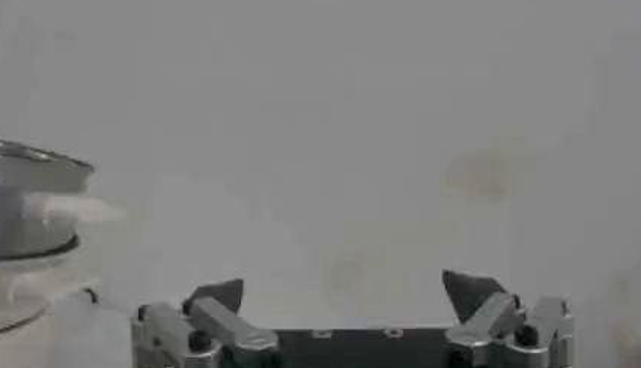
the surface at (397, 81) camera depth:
70.8 cm
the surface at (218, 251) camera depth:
73.5 cm
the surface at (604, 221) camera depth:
66.6 cm
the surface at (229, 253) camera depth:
73.3 cm
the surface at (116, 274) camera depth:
74.9 cm
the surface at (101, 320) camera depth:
68.0 cm
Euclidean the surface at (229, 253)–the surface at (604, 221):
53.0 cm
